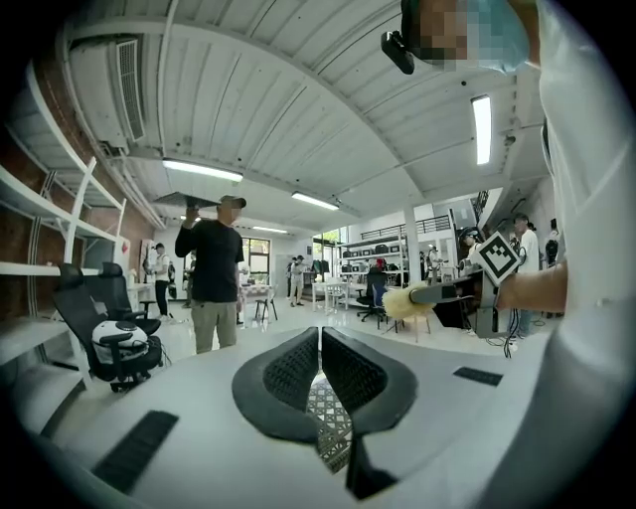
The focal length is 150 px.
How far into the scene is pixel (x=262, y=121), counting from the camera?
1.450 meters
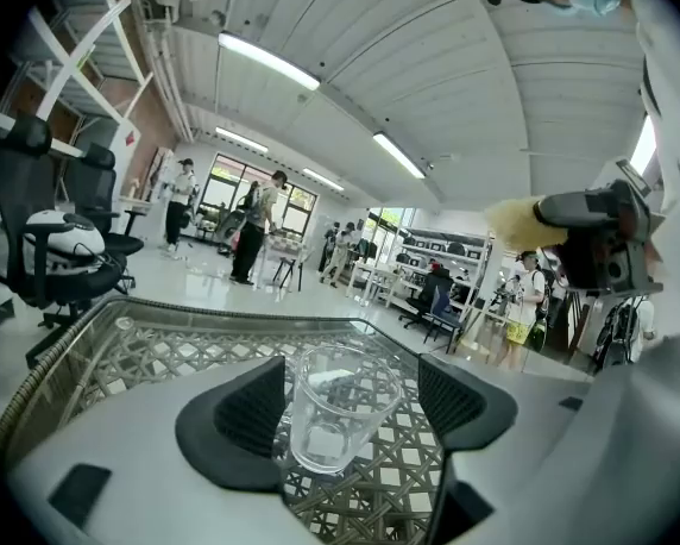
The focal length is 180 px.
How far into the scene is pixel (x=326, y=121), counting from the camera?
2.450 meters
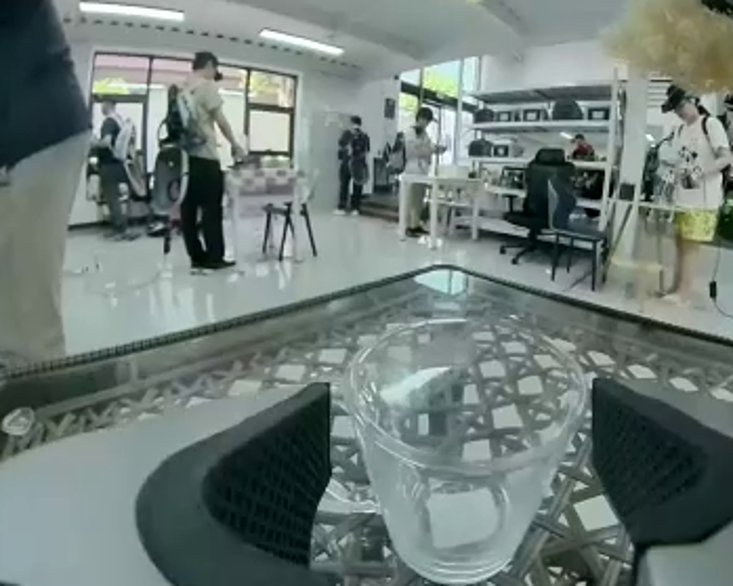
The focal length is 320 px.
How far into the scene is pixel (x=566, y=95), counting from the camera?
2.545 meters
